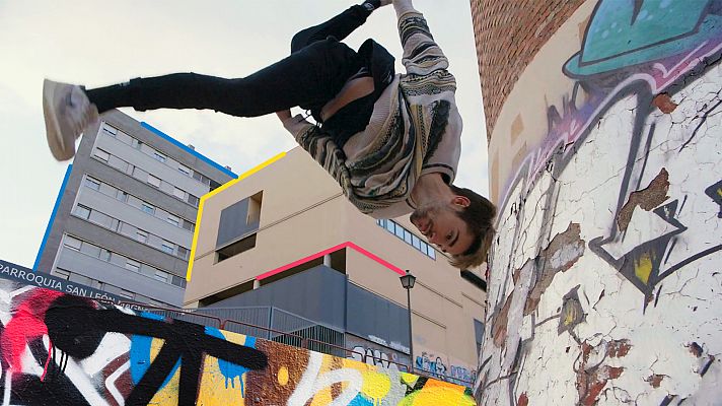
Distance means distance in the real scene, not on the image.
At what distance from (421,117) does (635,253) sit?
99 cm

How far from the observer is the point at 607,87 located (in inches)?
105

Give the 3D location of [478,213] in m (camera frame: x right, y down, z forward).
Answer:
(0.56, 0.05, 2.49)

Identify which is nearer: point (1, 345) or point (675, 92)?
point (675, 92)

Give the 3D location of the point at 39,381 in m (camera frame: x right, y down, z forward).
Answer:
(-3.85, 2.13, 6.24)

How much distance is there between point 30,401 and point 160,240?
29.4 metres

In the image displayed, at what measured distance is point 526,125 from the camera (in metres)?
3.50

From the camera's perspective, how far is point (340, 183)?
256 centimetres

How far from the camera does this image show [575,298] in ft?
6.84

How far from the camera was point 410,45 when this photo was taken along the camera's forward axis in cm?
246

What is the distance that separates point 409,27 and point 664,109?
3.86ft

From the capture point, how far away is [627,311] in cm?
183

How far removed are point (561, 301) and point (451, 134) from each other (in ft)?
2.80

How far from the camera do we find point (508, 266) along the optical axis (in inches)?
118

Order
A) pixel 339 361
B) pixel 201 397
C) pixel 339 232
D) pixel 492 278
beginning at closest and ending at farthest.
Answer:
1. pixel 492 278
2. pixel 201 397
3. pixel 339 361
4. pixel 339 232

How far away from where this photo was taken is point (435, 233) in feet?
8.09

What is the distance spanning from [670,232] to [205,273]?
2564 centimetres

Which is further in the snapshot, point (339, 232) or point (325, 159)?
point (339, 232)

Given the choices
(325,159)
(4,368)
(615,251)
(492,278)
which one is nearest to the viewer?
(615,251)

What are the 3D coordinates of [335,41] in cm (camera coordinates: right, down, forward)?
(-12, -72, 233)

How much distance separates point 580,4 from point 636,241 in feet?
6.30

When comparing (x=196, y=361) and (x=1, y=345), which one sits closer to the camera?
(x=1, y=345)

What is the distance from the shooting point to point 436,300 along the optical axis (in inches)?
925
